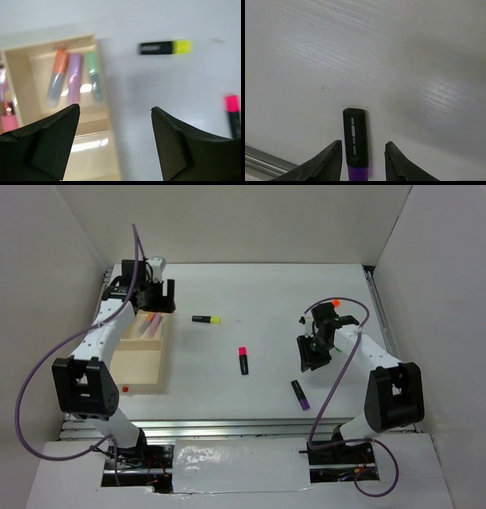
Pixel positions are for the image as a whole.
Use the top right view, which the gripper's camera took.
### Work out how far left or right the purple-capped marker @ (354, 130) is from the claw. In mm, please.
Left: 12 millimeters.

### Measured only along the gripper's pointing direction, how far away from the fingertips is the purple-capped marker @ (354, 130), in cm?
5.4 centimeters.

